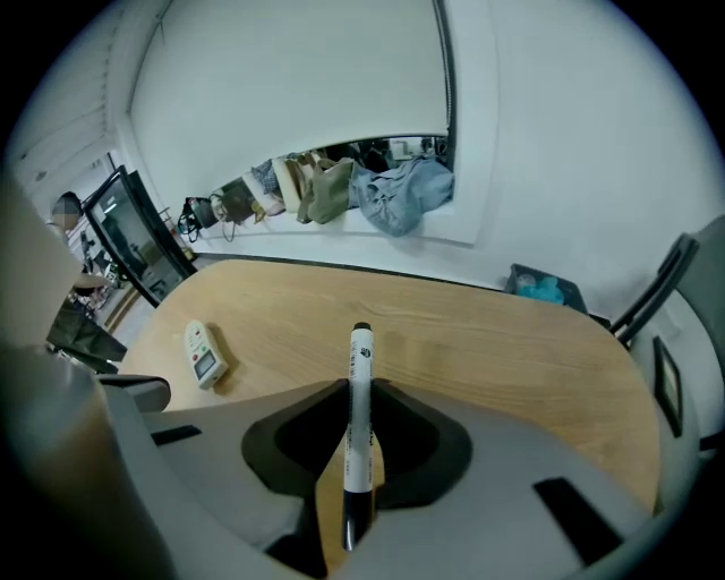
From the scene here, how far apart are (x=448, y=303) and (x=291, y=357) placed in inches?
7.21

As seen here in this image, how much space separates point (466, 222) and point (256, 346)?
2.054 ft

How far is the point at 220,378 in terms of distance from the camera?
0.156m

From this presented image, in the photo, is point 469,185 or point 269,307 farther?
point 469,185

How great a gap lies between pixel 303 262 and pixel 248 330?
816 millimetres

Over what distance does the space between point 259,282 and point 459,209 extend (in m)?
0.571

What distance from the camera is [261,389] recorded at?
5.74 inches

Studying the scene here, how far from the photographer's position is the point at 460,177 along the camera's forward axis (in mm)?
399

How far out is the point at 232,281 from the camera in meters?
0.290

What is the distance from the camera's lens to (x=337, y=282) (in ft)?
0.782

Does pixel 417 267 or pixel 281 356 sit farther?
pixel 417 267

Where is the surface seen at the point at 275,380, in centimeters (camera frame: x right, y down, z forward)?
(-8.7, 8.8, 15.2)

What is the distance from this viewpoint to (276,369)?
0.524 feet

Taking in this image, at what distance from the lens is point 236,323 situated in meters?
0.213

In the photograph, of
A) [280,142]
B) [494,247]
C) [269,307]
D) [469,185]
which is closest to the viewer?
[269,307]

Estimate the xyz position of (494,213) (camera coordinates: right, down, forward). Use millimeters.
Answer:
(413, -248, 433)

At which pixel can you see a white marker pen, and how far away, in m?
(361,418), 0.097 m

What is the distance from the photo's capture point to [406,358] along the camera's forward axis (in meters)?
0.151
